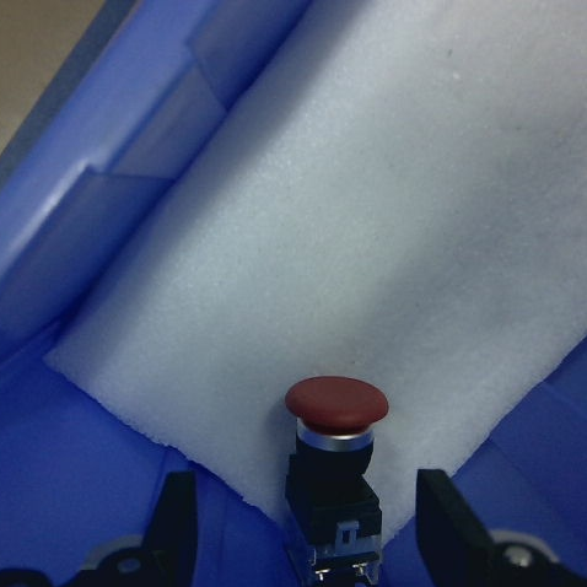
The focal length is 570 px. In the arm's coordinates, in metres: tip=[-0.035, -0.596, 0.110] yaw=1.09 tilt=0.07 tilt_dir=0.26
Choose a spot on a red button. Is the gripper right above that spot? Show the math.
Red button: at (334, 405)
Where the gripper would land: (282, 404)
Offset right in the picture ≈ 0.016 m
Offset up in the picture ≈ 0.010 m
Picture right, in the arm's axes = (cos(yaw), sin(yaw)) = (cos(1.09), sin(1.09)) = (0.462, 0.887)
Picture up, in the arm's axes = (-sin(yaw), cos(yaw)) = (-0.887, 0.462)
Move = offset right × picture right + offset up × picture up = 0.016 × (0.462, 0.887) + 0.010 × (-0.887, 0.462) = (-0.001, 0.019) m
Goal = tip + move = (-0.035, -0.596) + (-0.001, 0.019) = (-0.036, -0.577) m
Length of the move = √((-0.001)² + 0.019²) = 0.019 m
Lined up (within 0.02 m)? 0.019 < 0.02, so yes
